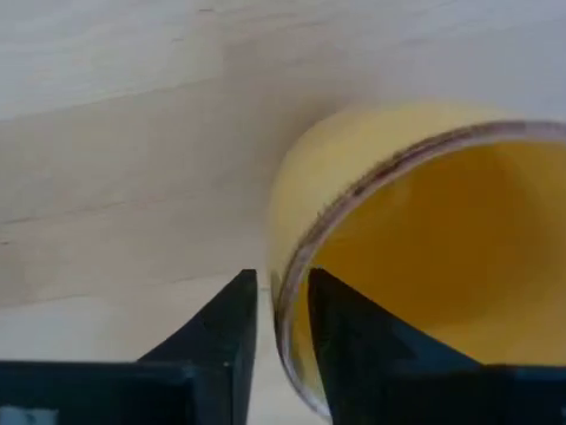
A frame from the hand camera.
**Sideways adjustment for the yellow mug at column 447, row 201 in mm?**
78 right

**How far is the yellow mug at column 447, row 201 from me, looking through this camera in mm? Digits only.**
166

